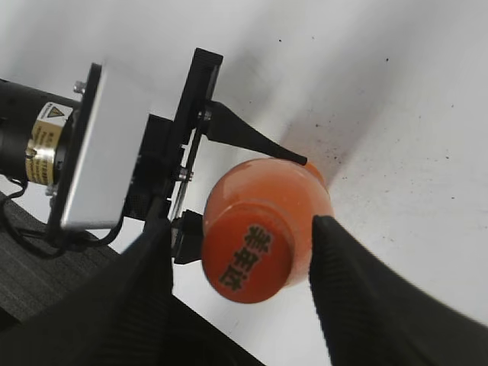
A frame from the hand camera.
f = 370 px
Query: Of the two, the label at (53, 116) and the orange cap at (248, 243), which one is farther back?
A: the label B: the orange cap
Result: A
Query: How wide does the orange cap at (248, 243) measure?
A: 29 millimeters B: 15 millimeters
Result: A
